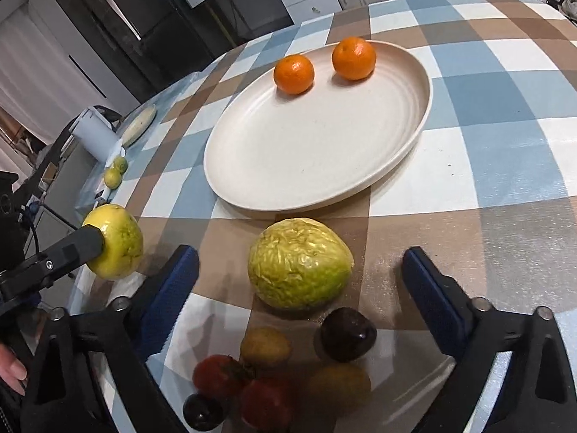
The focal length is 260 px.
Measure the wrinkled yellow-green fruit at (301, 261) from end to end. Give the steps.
True size ≈ 4.6 cm
Edges: (252, 285), (344, 242)
Apparent size = √((344 − 252)² + (285 − 242)²) = 102 px
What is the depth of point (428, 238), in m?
0.124
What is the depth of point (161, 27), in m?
1.606
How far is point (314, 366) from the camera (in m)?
0.107
